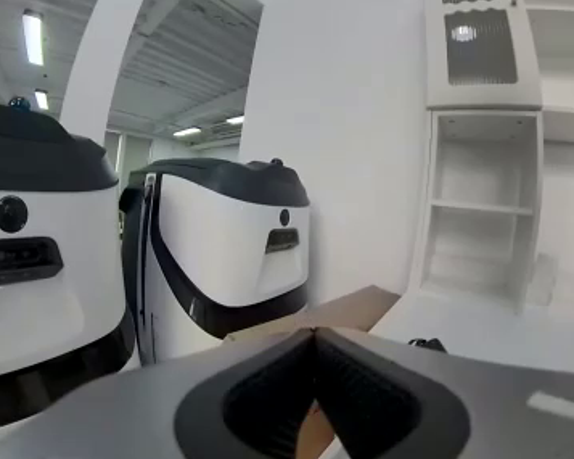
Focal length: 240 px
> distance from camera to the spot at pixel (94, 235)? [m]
0.410 metres
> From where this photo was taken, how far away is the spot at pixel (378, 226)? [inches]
34.8 inches
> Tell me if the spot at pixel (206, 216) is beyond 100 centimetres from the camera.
no
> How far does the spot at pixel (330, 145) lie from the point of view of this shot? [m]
1.023 metres
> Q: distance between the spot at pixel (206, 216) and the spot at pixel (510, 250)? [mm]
911 millimetres
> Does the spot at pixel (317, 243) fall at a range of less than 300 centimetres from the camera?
yes
